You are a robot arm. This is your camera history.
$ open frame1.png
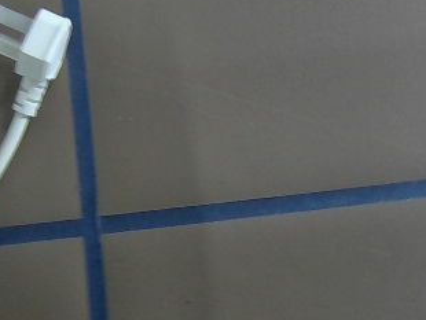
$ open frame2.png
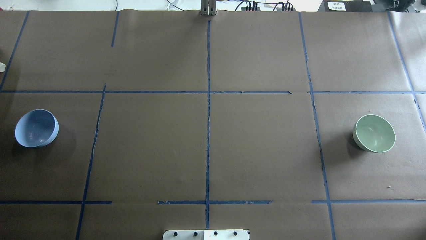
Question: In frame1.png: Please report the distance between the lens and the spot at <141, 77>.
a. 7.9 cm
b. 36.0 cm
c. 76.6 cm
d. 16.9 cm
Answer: b.

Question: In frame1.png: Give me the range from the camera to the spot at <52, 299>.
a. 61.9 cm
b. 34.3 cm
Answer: b.

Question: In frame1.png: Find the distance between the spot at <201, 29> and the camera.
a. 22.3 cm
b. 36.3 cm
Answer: b.

